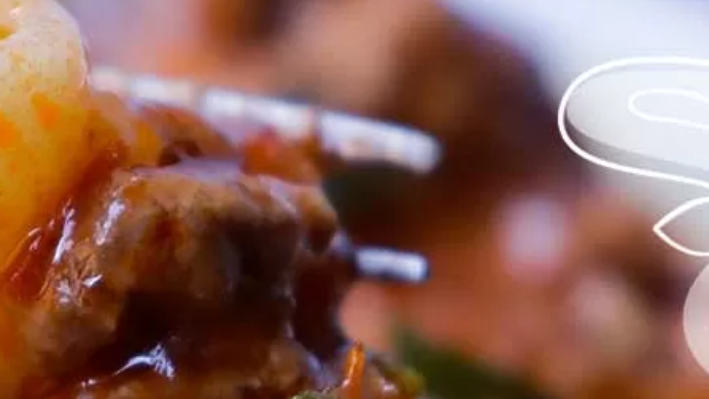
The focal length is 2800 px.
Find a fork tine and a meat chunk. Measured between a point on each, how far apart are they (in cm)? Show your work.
Fork tine: at (282, 120), depth ~ 14.0 cm
Meat chunk: at (191, 366), depth ~ 11.5 cm
Difference in the image plane ~ 1.3 cm
Depth difference = 14.0 - 11.5 = 2.5 cm
Straight-line distance = sqrt(difference in the image plane**2 + depth difference**2) = sqrt(1.3**2 + 2.5**2) = 2.8 cm
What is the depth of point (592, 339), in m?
0.198
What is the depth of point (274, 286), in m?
0.118
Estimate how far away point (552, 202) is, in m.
0.212
